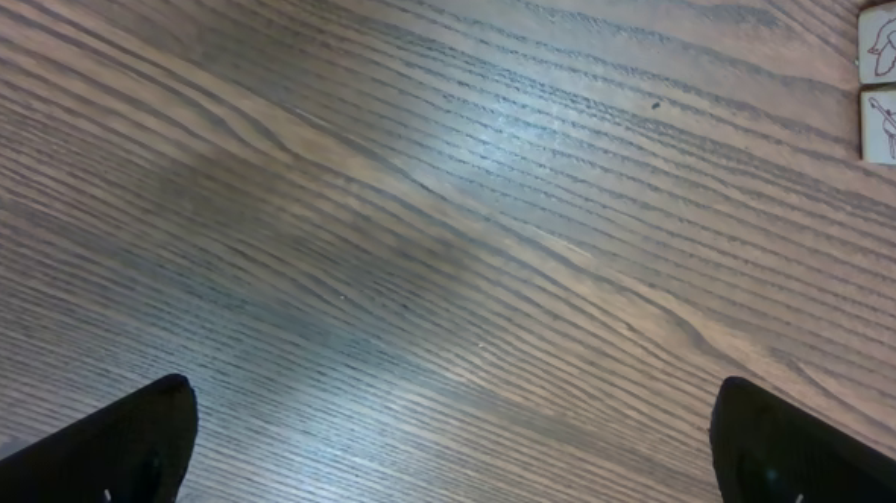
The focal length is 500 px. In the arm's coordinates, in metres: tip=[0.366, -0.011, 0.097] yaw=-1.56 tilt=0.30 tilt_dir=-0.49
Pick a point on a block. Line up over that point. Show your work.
Block: at (895, 23)
Where the gripper would land: (406, 264)
Offset right in the image: about 0.184 m
Offset up in the image: about 0.094 m
Image right, in the arm's axes = (cos(yaw), sin(yaw)) = (cos(-1.56), sin(-1.56)) = (0.011, -1.000)
Image up, in the arm's axes = (-sin(yaw), cos(yaw)) = (1.000, 0.011)
Move = offset right * image right + offset up * image up = 0.184 * (0.011, -1.000) + 0.094 * (1.000, 0.011) = (0.096, -0.183) m
New position = tip + move = (0.366, -0.011) + (0.096, -0.183) = (0.462, -0.194) m
Distance to move = sqrt(0.096^2 + (-0.183)^2) = 0.207 m
Already lined up (within 0.02 m)? 0.207 >= 0.02, so no
